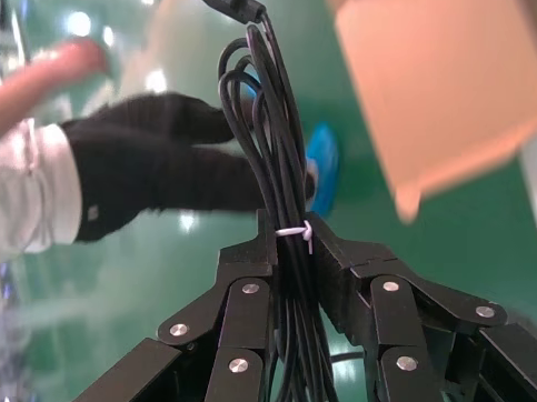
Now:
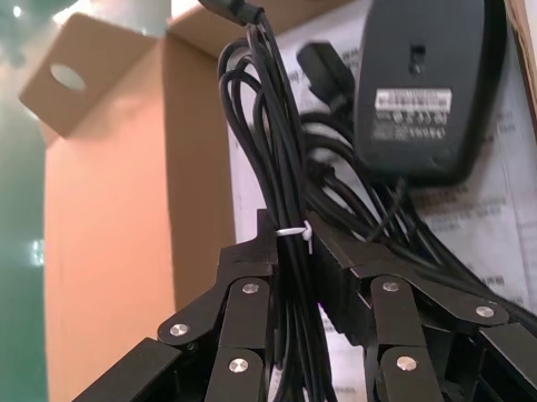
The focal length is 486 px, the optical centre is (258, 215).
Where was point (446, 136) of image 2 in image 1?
out of view
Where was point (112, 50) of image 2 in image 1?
out of view
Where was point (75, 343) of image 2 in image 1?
[413, 139]
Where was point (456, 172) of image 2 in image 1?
out of view
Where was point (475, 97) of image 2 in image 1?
out of view
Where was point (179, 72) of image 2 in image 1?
out of view
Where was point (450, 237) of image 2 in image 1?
out of view
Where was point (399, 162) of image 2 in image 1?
out of view
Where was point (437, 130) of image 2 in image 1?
out of view
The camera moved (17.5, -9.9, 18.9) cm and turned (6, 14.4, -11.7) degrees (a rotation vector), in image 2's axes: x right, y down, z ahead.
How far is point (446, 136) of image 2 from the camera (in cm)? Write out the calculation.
Match in image 1: out of view, so can't triangulate
Estimated depth ≈ 20.0 cm
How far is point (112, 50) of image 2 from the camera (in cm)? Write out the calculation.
Match in image 1: out of view, so can't triangulate
Estimated depth ≈ 31.6 cm
